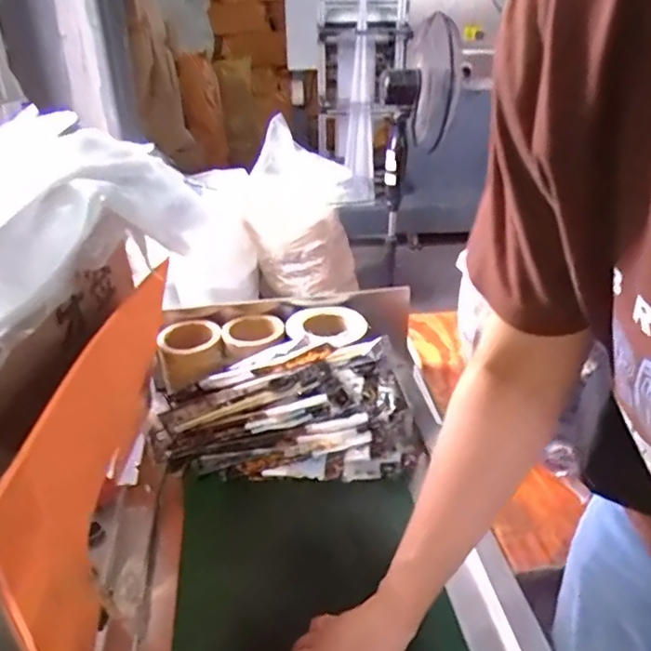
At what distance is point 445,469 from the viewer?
1.464 feet

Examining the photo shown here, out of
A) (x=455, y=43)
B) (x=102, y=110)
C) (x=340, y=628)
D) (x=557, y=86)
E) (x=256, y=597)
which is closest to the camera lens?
(x=557, y=86)

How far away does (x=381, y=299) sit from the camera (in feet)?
3.31

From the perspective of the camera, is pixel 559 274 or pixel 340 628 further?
pixel 340 628

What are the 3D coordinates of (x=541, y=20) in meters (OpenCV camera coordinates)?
(0.100, -0.141, 0.261)

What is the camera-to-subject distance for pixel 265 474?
777 millimetres

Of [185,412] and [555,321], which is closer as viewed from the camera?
[555,321]

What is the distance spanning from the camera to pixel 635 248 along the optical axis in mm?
270

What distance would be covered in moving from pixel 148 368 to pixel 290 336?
212mm

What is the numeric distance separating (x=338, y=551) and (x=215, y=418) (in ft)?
0.81

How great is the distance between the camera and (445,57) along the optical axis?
1.82 metres

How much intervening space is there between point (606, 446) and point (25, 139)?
670 millimetres

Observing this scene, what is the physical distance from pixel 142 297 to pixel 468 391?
42.1 cm

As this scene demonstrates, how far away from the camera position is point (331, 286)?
89.59 inches

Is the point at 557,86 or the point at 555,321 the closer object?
the point at 557,86

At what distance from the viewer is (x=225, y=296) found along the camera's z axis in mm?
2156

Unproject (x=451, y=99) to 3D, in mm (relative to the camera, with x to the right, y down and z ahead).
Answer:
(402, -722, 1799)

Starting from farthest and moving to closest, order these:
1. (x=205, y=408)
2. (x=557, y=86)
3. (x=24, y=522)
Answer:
(x=205, y=408), (x=24, y=522), (x=557, y=86)

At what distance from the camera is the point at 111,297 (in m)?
0.74

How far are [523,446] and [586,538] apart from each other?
0.618 feet

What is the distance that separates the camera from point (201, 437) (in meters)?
0.78

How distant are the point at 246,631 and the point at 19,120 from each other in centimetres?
66.5

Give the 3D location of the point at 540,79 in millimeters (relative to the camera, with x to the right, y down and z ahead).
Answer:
(102, -116, 267)
